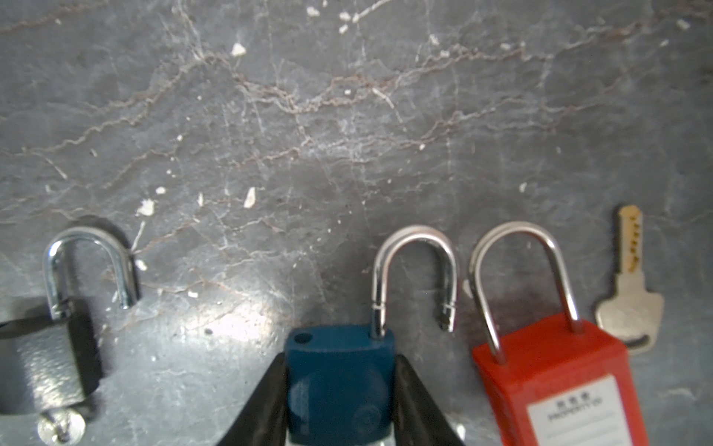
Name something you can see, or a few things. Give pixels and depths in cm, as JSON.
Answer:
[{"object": "blue padlock", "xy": [342, 385], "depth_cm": 7.6}, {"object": "red padlock", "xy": [555, 385], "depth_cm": 7.6}, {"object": "loose silver key", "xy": [628, 294], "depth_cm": 9.1}]

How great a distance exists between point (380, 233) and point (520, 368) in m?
0.060

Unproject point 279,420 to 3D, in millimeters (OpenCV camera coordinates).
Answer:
(-15, 46, 62)

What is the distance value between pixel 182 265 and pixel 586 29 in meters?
0.156

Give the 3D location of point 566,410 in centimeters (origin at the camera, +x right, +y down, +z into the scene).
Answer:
(7.0, 5.4, 7.7)

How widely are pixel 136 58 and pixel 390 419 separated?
0.452 feet

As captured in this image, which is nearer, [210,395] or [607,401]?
[607,401]

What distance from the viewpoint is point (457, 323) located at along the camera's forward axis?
94 millimetres

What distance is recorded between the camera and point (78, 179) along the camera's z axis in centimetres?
8.8

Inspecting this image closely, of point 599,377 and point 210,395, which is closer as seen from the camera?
point 599,377

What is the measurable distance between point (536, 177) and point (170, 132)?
127 millimetres

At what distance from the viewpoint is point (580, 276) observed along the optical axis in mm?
92

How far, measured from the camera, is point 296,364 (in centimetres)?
7.6

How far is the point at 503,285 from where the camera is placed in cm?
9.2

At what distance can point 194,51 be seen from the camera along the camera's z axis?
0.082m

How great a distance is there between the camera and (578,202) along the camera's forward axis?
0.288 ft

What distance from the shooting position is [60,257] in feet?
0.286
